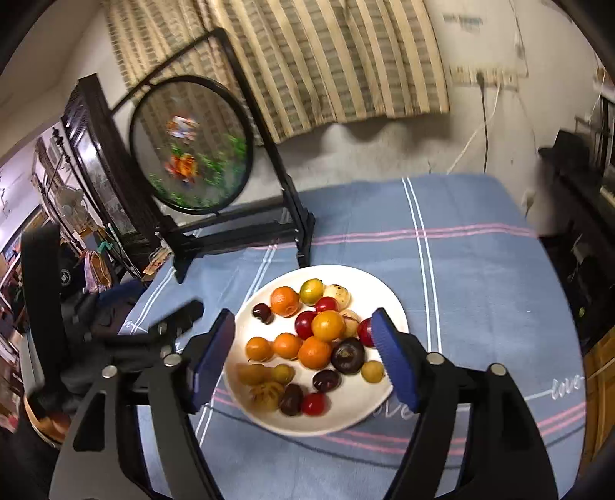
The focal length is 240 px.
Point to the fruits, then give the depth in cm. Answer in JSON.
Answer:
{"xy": [308, 342], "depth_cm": 27.0}

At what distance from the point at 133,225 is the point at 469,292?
183.4 centimetres

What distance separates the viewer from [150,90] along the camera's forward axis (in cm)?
28.9

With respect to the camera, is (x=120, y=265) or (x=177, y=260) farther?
(x=120, y=265)

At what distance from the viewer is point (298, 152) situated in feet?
3.404

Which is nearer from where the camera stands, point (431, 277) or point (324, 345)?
point (324, 345)

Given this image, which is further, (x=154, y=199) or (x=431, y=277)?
(x=154, y=199)

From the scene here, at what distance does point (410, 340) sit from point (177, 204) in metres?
0.529

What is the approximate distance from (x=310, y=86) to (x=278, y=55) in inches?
7.26

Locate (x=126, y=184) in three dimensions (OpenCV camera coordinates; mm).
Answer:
(-1186, -443, 1194)

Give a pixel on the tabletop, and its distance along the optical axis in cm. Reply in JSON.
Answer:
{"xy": [461, 269], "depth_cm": 29.6}

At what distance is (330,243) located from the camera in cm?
45.2

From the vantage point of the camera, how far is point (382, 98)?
71.3 cm

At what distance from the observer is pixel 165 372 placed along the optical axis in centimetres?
6.6

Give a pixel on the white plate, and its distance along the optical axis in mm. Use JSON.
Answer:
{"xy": [388, 296], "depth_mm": 299}

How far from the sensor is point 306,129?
829 mm

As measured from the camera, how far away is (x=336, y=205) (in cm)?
53.7

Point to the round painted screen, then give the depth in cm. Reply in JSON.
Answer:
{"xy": [190, 144], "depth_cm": 37.3}

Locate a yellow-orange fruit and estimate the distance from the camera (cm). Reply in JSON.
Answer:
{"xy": [328, 325], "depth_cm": 27.4}

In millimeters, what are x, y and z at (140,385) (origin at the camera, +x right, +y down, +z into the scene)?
(-62, 51, 62)

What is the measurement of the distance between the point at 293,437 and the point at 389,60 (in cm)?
94.2

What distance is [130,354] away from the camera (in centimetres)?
9.7
